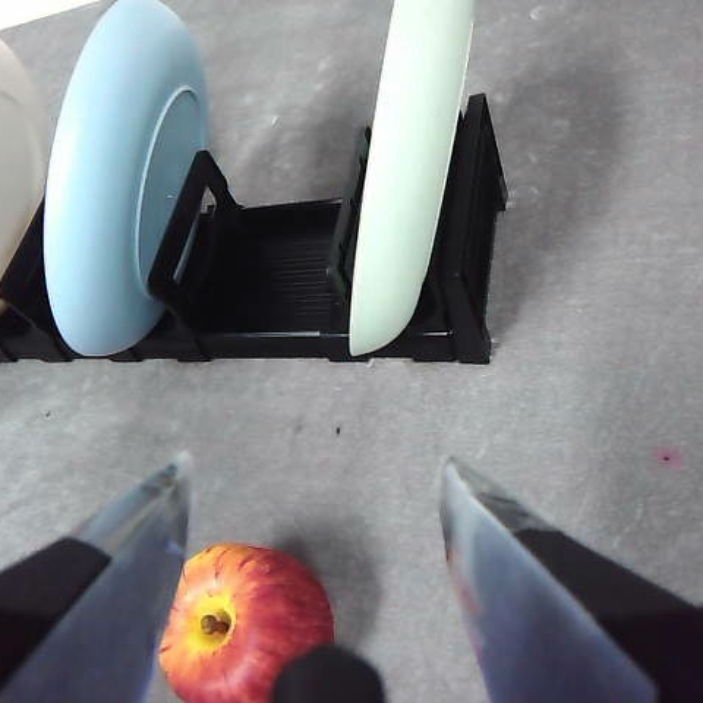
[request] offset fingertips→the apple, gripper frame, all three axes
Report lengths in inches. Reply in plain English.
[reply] 1.0 inches left, 4.7 inches down and 3.6 inches forward in the hand's frame.
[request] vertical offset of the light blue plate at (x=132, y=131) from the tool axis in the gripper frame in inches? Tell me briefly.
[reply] Just 2.2 inches up.
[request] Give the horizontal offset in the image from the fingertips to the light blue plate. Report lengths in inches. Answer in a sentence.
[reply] That's 3.3 inches left.
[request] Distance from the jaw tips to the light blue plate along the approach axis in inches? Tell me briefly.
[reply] 7.8 inches along the approach axis.
